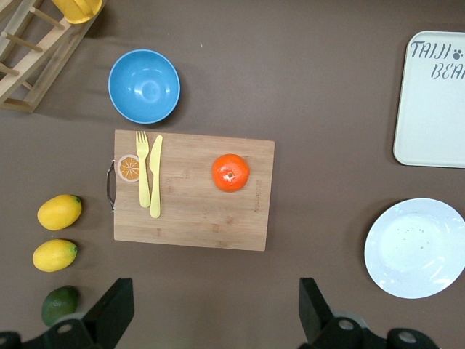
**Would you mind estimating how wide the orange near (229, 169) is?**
~71 millimetres

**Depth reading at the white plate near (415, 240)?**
~615 millimetres

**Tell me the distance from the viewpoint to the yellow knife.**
~582 millimetres

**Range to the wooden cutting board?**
~602 millimetres

